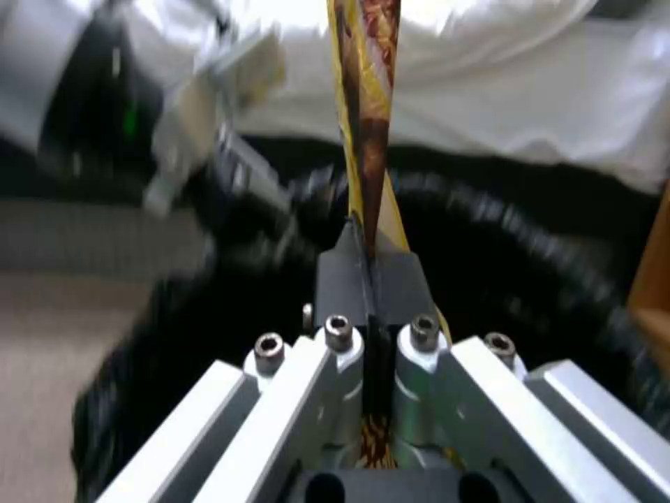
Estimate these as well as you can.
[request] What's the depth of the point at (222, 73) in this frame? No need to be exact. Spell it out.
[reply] eighteen centimetres
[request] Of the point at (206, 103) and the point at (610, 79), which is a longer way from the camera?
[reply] the point at (610, 79)
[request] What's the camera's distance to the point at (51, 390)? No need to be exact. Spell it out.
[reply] fifty-five centimetres
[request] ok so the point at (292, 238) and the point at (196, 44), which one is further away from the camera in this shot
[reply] the point at (196, 44)
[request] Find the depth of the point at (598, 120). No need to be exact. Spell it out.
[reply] seventy centimetres
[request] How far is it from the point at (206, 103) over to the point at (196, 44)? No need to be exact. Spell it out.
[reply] forty-seven centimetres
